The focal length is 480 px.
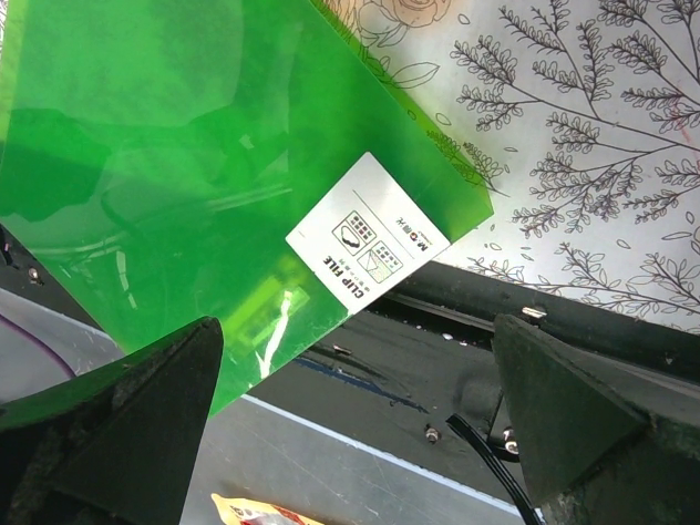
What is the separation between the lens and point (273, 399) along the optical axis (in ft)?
1.150

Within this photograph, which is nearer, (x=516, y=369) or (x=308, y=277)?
(x=516, y=369)

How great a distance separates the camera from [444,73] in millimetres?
182

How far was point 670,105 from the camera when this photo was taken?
156mm

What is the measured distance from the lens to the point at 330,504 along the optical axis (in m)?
0.401

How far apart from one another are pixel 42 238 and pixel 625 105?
1.282 feet

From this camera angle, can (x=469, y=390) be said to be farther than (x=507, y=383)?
Yes

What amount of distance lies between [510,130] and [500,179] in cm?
2.1

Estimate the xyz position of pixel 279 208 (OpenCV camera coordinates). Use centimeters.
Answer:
(-3.6, -2.8, 24.7)

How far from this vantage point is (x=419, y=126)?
0.185 m

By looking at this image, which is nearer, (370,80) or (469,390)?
(370,80)

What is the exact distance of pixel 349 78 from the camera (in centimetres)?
19.4

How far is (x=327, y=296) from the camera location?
0.819 feet

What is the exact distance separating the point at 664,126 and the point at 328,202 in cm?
13.3

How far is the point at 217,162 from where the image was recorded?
254mm

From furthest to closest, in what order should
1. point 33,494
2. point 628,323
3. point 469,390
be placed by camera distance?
point 469,390 → point 628,323 → point 33,494

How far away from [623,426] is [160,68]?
0.248m

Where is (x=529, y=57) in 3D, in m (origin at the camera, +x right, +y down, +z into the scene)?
(0.063, -0.072, 0.167)

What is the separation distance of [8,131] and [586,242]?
1.172 ft

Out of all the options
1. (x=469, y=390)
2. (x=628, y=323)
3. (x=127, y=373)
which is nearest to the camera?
(x=127, y=373)

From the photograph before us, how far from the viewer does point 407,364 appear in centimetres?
27.3

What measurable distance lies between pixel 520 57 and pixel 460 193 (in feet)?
0.172

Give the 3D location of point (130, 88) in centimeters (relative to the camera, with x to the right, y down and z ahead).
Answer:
(-11.6, -9.2, 25.5)
